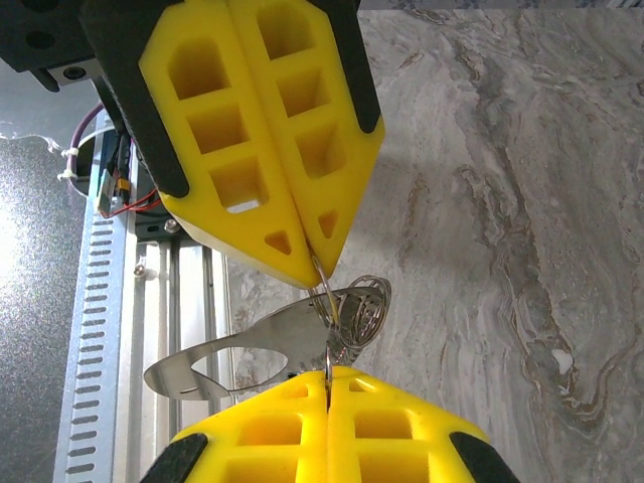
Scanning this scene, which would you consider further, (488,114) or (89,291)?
(488,114)

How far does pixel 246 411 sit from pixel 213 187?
44mm

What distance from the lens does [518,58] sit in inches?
21.91

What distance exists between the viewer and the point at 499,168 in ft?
1.491

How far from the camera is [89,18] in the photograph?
0.071 meters

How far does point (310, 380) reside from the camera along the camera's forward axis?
3.34 inches

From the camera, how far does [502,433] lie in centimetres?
32.0

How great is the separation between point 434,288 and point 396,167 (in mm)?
145

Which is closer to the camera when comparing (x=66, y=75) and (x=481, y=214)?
(x=66, y=75)

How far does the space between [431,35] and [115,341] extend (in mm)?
556

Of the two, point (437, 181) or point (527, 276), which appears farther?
point (437, 181)

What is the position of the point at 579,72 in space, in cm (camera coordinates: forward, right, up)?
(55.5, 36.5, 24.1)

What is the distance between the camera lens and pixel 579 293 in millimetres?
387

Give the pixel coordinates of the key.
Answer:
(287,327)

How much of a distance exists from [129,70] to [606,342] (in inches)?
17.28

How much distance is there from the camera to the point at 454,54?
0.546 meters

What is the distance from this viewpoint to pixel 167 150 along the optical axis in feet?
0.253

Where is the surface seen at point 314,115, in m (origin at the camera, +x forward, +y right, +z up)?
(0.085, -0.002, 0.027)
